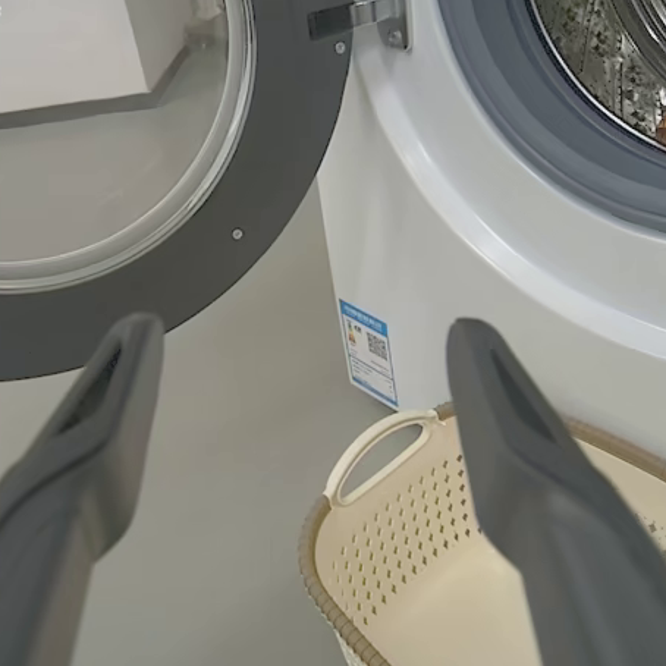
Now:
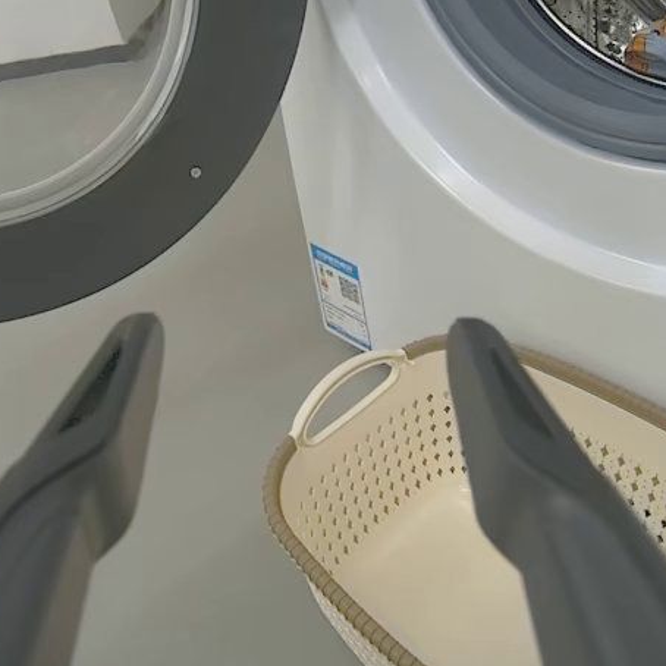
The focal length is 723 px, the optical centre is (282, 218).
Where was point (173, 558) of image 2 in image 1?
[200, 614]
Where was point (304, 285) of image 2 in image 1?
[332, 341]
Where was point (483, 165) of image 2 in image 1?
[516, 232]
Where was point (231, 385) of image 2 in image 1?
[256, 437]
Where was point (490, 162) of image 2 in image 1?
[524, 229]
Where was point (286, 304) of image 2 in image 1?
[310, 356]
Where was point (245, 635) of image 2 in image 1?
out of view
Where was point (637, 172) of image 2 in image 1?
out of view
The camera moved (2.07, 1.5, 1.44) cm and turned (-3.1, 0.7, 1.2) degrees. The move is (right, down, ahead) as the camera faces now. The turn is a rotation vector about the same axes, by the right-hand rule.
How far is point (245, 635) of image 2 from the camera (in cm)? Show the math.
In image 1: out of view, so can't triangulate
Estimated depth ≈ 49.6 cm
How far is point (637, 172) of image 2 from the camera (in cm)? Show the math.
In image 1: out of view, so can't triangulate
Estimated depth ≈ 40.2 cm
